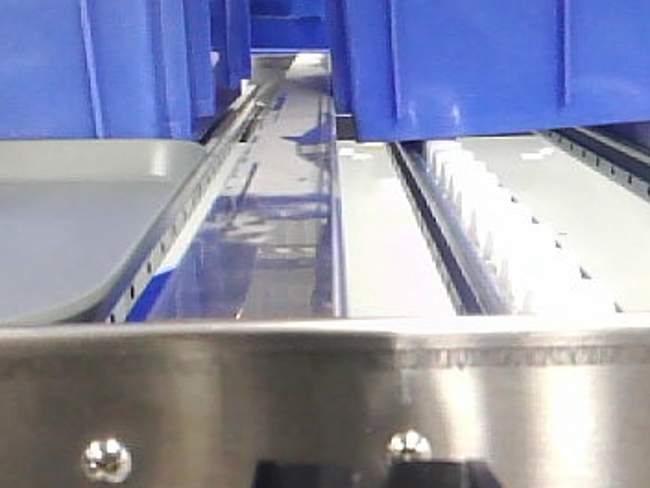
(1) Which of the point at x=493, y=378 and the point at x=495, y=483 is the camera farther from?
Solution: point at x=493, y=378
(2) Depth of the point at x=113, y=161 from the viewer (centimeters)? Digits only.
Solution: 42.2
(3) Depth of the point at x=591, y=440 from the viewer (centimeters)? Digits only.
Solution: 18.0
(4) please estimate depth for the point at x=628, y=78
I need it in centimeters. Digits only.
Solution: 54.9
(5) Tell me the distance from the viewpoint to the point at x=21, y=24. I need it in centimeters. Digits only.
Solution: 41.7
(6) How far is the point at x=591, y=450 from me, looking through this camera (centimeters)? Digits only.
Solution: 18.0
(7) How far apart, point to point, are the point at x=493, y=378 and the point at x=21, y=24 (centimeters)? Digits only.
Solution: 31.6
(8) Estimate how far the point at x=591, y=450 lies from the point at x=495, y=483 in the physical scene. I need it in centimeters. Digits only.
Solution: 8.9
